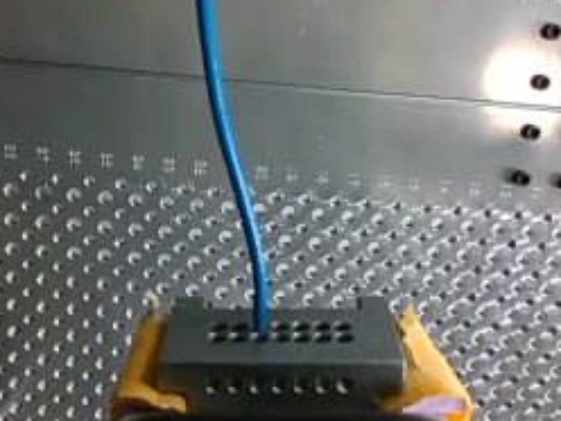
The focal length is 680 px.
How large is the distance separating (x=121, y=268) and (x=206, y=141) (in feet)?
0.34

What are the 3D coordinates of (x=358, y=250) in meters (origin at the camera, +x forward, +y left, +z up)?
(0.456, -0.052, -0.027)

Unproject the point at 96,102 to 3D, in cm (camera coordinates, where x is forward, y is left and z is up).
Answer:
(42.6, 11.5, 6.7)

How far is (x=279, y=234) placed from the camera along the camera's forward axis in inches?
17.76

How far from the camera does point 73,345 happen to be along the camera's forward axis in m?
0.47

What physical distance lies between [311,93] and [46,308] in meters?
0.23

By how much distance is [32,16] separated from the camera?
1.353ft

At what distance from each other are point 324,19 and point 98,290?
23.0 centimetres

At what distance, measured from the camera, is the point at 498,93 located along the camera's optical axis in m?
0.43

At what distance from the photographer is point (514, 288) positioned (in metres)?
0.47

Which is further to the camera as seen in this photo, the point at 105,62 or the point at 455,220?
the point at 455,220

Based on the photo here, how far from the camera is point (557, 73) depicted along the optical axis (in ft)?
1.41

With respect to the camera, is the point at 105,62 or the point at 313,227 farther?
the point at 313,227

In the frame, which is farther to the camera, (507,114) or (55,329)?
(55,329)

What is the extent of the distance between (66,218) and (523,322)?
318 millimetres

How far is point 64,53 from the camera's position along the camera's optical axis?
418 millimetres

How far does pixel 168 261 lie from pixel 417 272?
16.9cm

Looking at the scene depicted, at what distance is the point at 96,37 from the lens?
16.39 inches

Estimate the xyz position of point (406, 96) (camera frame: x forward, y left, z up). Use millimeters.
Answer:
(431, -78, 71)

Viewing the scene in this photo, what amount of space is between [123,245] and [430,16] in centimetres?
24.2

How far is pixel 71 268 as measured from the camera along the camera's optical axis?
45.3 cm
